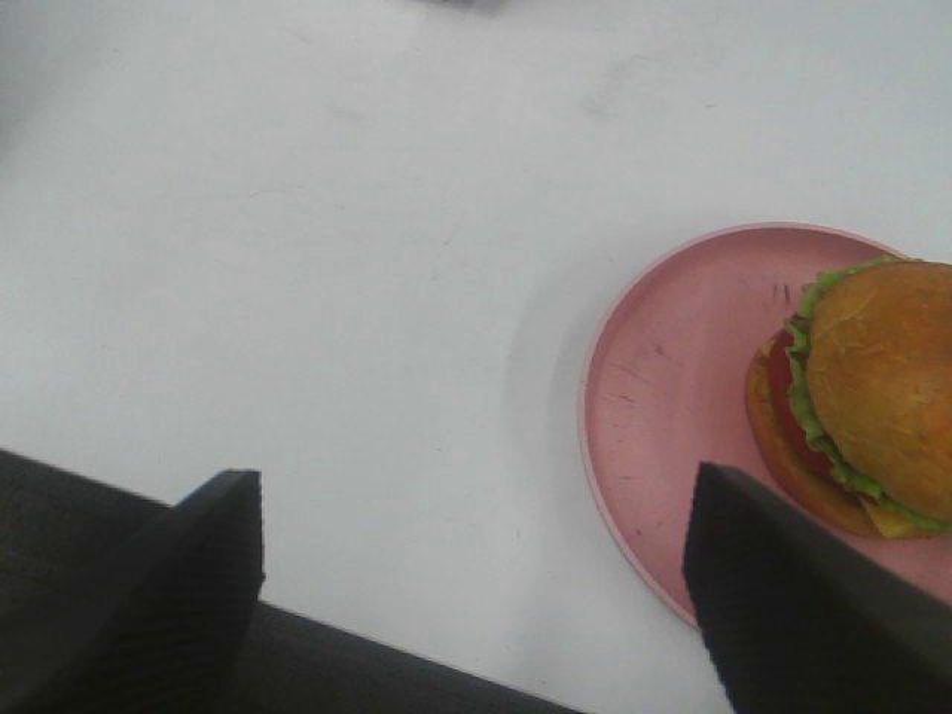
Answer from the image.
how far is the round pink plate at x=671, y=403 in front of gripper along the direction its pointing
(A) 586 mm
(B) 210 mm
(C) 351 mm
B
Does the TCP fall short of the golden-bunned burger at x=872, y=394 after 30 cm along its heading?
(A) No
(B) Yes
A
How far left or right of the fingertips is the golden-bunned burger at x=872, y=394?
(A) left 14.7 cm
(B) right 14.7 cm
B
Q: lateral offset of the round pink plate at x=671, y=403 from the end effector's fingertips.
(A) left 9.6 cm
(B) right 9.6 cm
B
